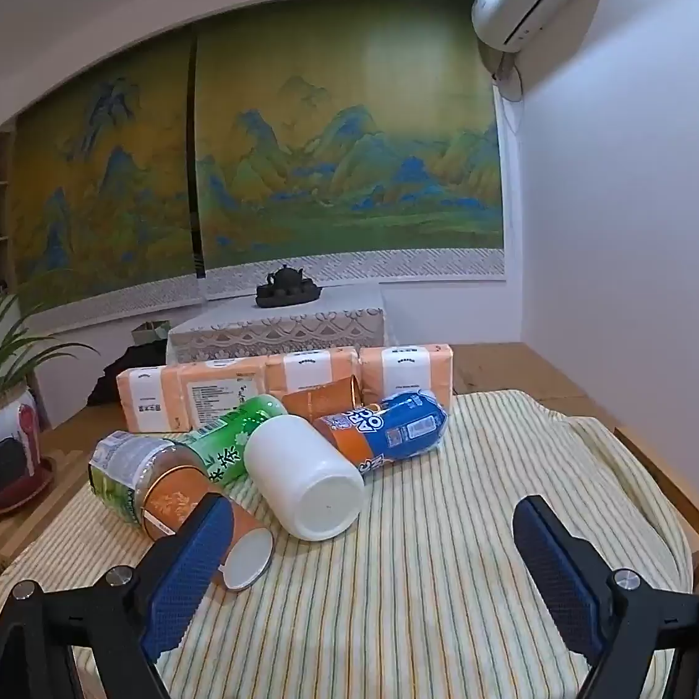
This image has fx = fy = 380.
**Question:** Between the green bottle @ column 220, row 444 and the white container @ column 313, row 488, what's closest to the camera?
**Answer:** the white container

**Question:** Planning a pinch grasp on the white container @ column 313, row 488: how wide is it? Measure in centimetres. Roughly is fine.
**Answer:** 7 cm

